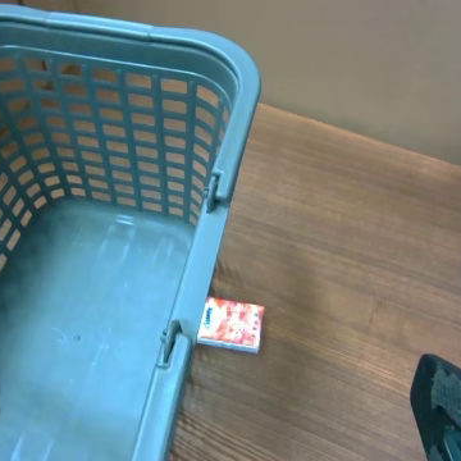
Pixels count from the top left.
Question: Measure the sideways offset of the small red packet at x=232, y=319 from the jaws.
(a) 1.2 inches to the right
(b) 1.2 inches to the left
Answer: a

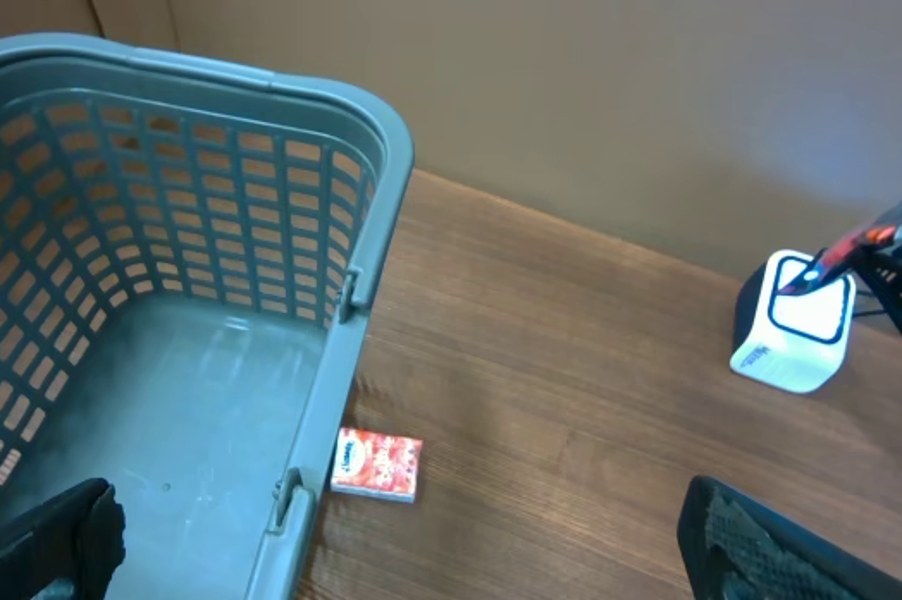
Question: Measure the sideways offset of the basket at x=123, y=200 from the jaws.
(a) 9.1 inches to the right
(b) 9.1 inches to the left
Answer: b

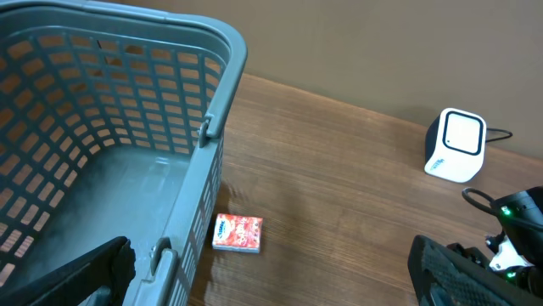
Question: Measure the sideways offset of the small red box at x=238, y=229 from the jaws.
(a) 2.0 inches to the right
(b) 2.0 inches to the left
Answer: b

